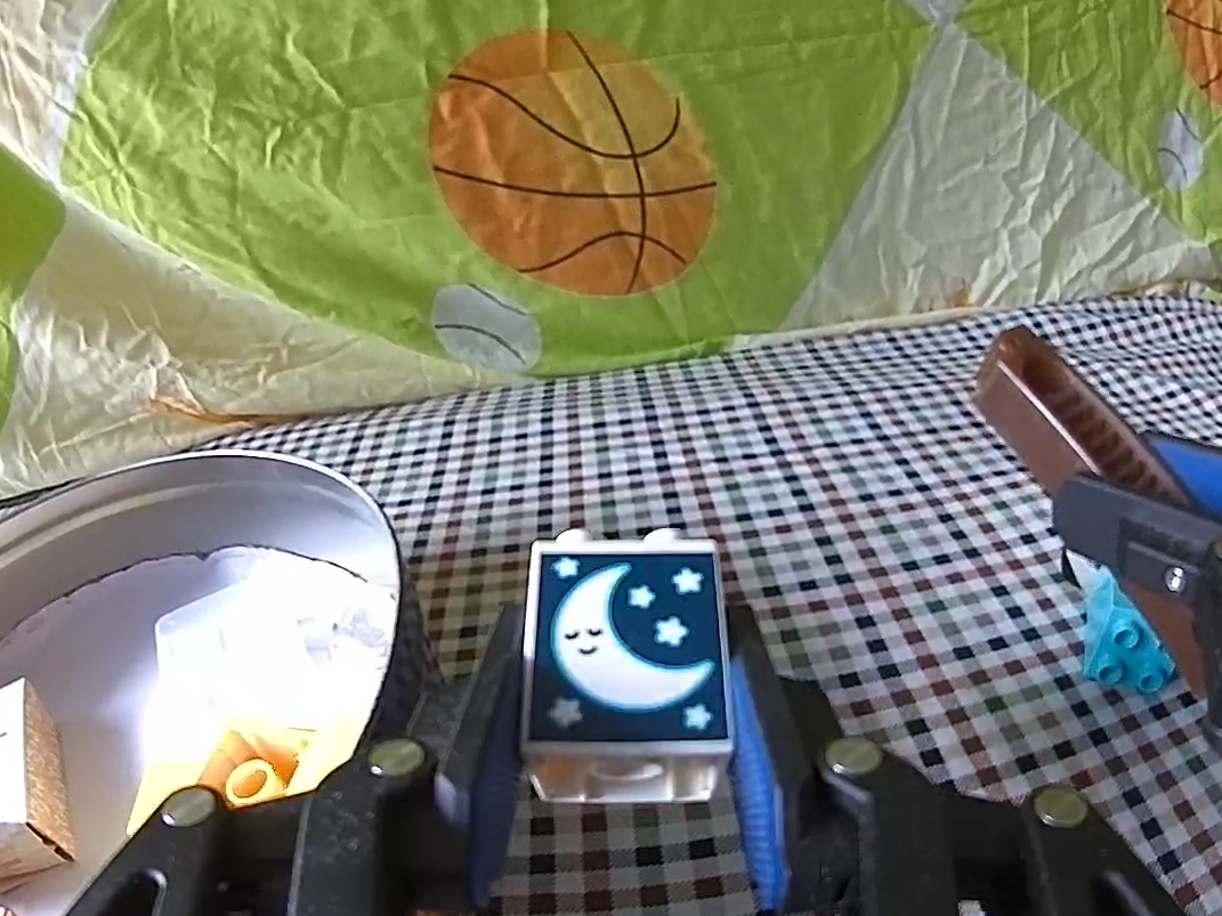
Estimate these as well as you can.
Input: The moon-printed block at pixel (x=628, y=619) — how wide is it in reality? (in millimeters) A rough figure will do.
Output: Just about 30 millimeters.
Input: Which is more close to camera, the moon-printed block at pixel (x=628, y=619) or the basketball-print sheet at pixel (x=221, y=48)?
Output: The moon-printed block, I think.
